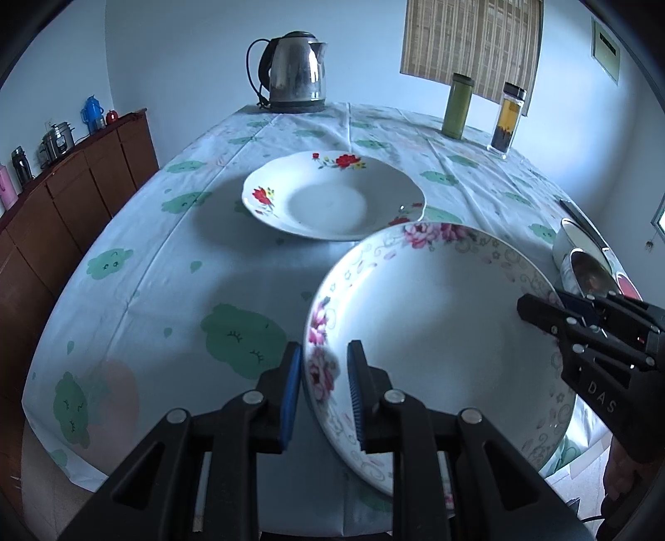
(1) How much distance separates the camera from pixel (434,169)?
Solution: 13.8 in
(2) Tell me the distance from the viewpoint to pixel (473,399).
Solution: 5.1 in
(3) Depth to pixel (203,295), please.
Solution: 7.0 in
